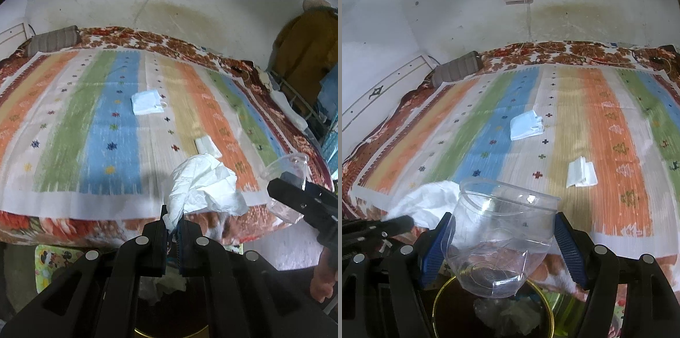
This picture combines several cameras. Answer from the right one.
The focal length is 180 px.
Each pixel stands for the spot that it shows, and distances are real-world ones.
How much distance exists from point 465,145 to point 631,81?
0.724 metres

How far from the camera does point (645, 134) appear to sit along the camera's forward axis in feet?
1.201

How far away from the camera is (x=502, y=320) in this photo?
1.109 feet

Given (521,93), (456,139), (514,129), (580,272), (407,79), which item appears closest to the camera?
(580,272)

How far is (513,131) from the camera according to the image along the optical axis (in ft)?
1.585

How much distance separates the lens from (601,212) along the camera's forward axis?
0.902 ft

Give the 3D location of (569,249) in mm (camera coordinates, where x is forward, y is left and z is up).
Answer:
(85, -32, -43)

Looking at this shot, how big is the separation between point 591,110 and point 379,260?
22.23 inches

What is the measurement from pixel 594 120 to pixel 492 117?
0.325 m

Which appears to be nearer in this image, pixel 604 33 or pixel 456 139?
pixel 456 139

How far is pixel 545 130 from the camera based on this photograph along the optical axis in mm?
467

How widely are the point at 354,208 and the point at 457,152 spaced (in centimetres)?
58.3

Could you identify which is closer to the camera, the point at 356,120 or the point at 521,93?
the point at 521,93

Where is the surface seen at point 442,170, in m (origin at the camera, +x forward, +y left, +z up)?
(0.450, 0.182, -0.004)

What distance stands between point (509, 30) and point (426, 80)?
73.7 centimetres

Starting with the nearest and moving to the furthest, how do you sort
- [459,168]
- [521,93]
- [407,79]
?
[459,168] → [521,93] → [407,79]

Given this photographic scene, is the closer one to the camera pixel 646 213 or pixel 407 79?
pixel 646 213

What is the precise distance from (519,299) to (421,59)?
68.21 inches

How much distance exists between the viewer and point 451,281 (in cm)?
30.0

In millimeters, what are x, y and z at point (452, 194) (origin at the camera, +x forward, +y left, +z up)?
(168, 58, -25)

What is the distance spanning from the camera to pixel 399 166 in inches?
20.52

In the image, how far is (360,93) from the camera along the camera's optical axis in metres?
0.798

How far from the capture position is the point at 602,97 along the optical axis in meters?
0.513
